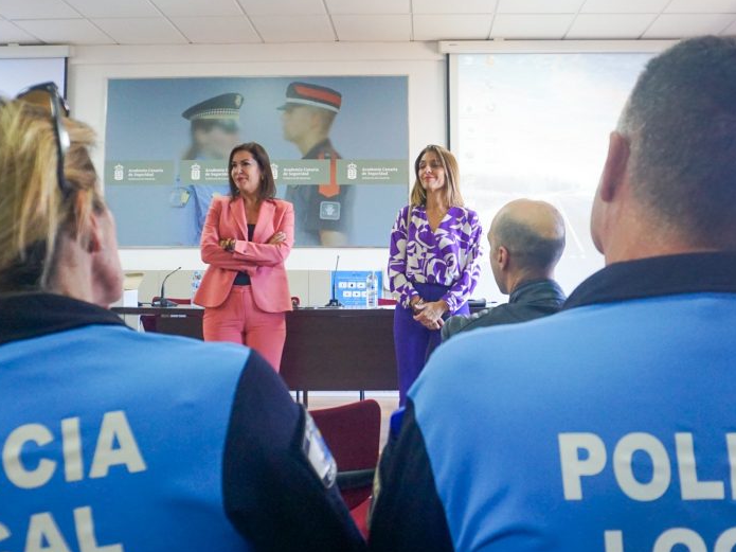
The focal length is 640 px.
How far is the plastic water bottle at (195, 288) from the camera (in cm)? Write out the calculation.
Edges: (198, 270), (192, 303)
True span across the line of sight ≈ 25.7 cm
Apparent span = √((198 - 192)² + (303 - 270)²) = 34 px
Depth = focal length · true span / apparent span = 640 · 25.7 / 34 = 483.8 cm
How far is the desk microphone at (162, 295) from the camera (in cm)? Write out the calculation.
Edges: (171, 270), (167, 307)
True span across the line of sight ≈ 22.8 cm
Apparent span = √((171 - 167)² + (307 - 270)²) = 37 px
Depth = focal length · true span / apparent span = 640 · 22.8 / 37 = 394.4 cm
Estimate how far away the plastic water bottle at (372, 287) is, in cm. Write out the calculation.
Edges: (372, 271), (372, 308)
True span across the line of sight ≈ 27.5 cm
Apparent span = 308 - 271 = 37 px
Depth = focal length · true span / apparent span = 640 · 27.5 / 37 = 475.7 cm
